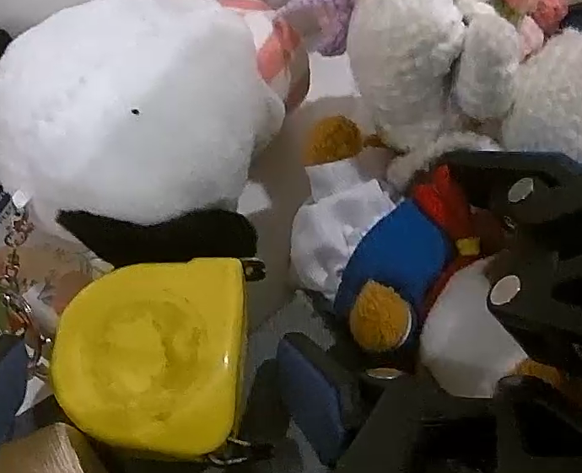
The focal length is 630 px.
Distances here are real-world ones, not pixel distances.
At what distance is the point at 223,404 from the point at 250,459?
0.022 metres

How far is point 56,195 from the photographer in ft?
0.532

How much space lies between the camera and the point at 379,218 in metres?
0.168

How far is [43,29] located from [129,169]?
52mm

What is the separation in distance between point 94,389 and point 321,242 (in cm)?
7.1

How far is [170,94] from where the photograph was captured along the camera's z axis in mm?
162

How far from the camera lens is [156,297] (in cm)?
16.0

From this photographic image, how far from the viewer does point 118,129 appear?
15.5 centimetres

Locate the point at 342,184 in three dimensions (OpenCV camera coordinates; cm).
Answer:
(1.4, -1.4, 17.4)

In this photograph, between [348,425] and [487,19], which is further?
[487,19]

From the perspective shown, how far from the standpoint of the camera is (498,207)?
5.85 inches

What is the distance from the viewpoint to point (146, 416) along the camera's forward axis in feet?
0.472

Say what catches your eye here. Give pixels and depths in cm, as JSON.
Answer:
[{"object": "yellow pouch", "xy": [153, 358], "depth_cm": 15.2}, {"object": "brown block", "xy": [43, 472], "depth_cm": 12.4}]

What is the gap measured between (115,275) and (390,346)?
74mm

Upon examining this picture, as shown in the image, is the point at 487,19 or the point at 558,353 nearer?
the point at 558,353

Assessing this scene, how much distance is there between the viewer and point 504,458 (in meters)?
0.078

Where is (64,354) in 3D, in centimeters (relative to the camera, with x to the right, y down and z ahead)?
(-5.7, 3.1, 15.1)

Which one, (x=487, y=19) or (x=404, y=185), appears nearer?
(x=487, y=19)
